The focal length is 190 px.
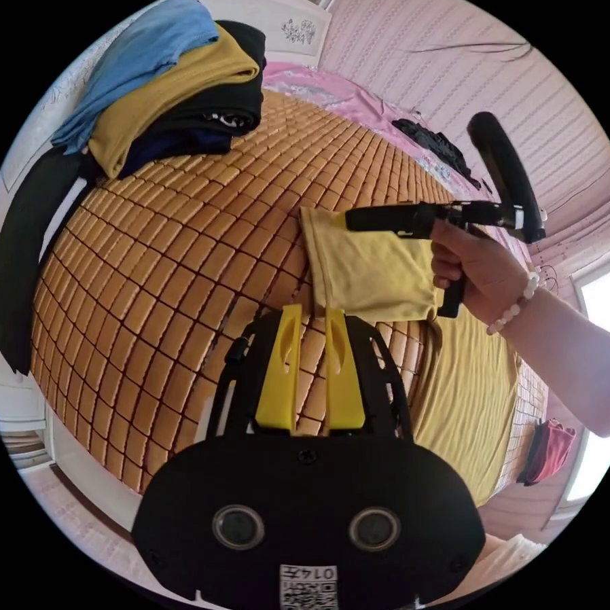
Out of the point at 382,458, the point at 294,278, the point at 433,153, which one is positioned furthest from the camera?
the point at 433,153

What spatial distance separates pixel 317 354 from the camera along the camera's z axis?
212mm

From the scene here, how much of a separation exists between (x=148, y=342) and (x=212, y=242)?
0.455 ft

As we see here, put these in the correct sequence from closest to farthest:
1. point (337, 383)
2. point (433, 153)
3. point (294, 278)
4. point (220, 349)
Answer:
1. point (337, 383)
2. point (220, 349)
3. point (294, 278)
4. point (433, 153)

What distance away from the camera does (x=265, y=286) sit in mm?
218

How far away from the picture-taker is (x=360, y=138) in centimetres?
43.0

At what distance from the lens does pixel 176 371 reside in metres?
0.17

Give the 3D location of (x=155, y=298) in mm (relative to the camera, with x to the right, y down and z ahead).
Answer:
(-171, -8, 182)

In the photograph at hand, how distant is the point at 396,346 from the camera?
0.24 m

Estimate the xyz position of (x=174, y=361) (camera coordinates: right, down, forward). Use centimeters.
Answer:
(-13.7, 5.8, 17.0)

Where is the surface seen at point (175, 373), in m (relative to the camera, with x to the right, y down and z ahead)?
(-0.135, 0.071, 0.166)

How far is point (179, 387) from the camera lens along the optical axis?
6.42 inches

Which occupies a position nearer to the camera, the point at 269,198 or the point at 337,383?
the point at 337,383

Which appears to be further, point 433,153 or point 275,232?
point 433,153

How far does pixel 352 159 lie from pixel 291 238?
0.995 ft

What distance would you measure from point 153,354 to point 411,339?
1.095ft

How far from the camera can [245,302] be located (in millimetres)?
206

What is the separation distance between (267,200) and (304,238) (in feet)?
0.28

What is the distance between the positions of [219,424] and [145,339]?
0.18m

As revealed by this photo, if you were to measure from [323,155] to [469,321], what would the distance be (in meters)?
0.48

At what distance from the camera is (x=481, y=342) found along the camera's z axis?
324mm

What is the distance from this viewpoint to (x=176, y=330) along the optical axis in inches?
7.06

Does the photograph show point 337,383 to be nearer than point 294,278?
Yes
